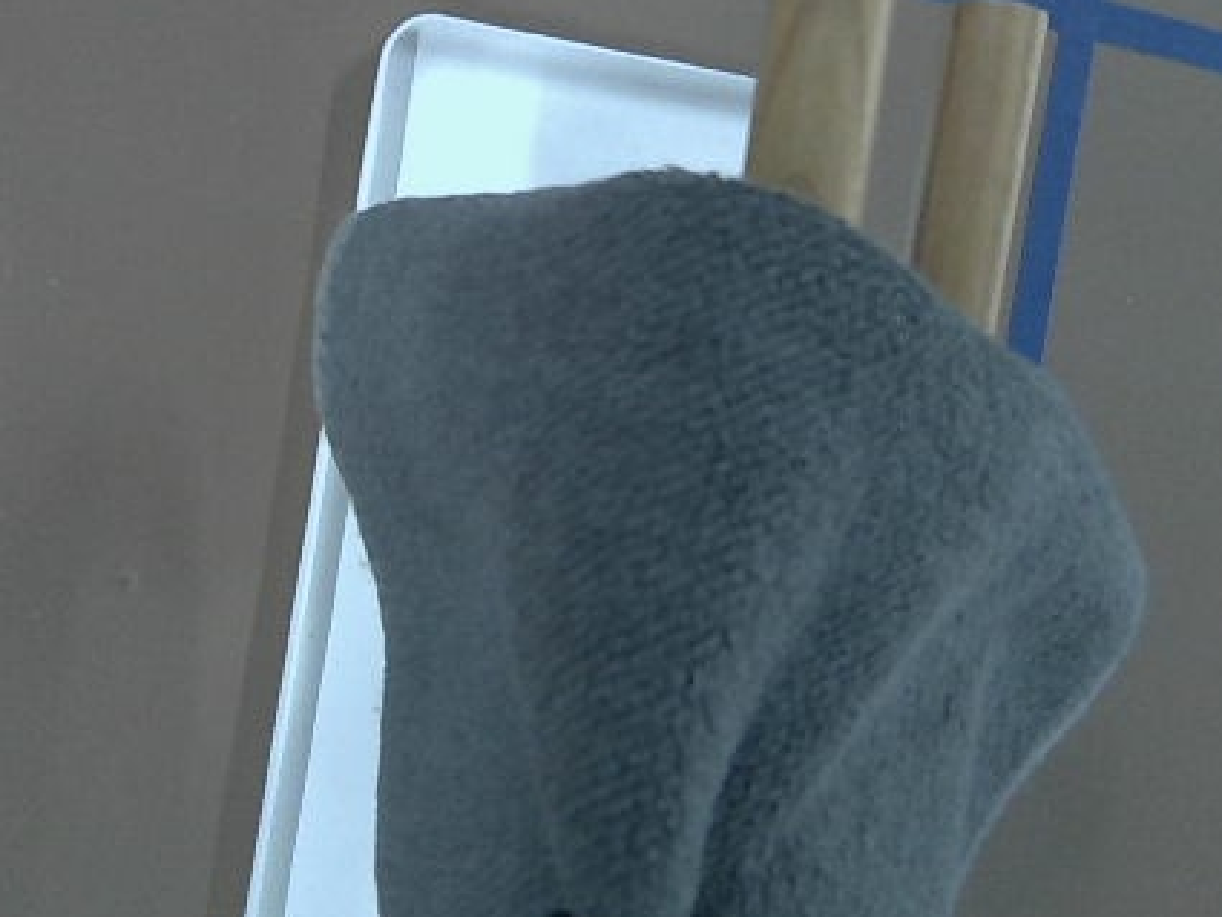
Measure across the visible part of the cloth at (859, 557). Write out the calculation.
Real size: about 8.0 cm
Endpoints: (383, 613), (1129, 526)
Size in pixels = sqrt((1129 - 383)^2 + (613 - 526)^2) = 751 px
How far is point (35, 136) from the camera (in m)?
0.263
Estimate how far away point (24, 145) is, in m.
0.262
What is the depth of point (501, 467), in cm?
12.5
